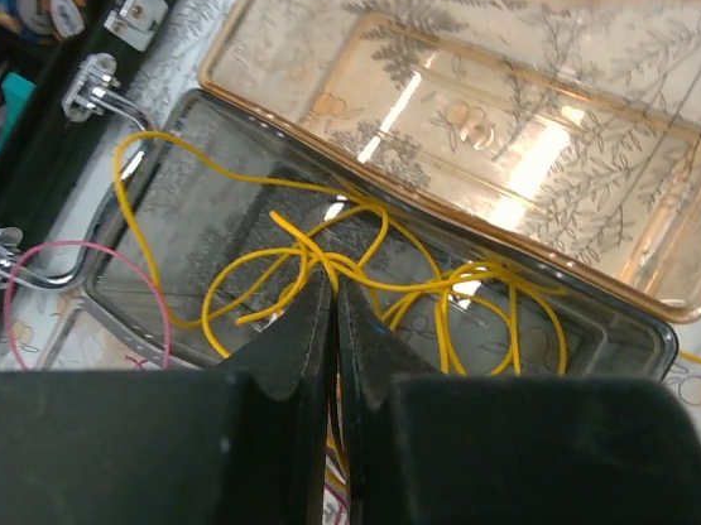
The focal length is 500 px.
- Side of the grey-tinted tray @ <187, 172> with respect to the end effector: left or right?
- left
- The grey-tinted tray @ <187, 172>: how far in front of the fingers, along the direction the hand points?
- approx. 4.8 centimeters
